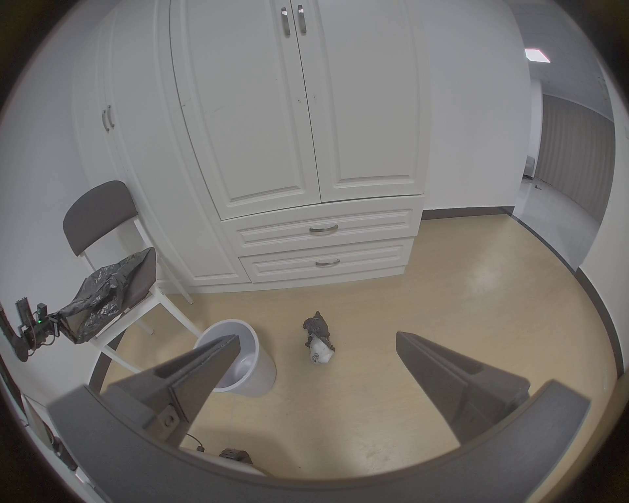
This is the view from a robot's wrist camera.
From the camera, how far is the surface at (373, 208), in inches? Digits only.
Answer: 23.4
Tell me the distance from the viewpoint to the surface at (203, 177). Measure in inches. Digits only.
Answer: 20.2
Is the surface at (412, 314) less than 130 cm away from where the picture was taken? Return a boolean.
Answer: True
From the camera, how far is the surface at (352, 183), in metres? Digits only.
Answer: 0.553
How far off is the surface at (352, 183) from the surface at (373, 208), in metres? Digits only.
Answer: 0.121
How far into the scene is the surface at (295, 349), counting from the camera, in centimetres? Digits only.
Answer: 62.5
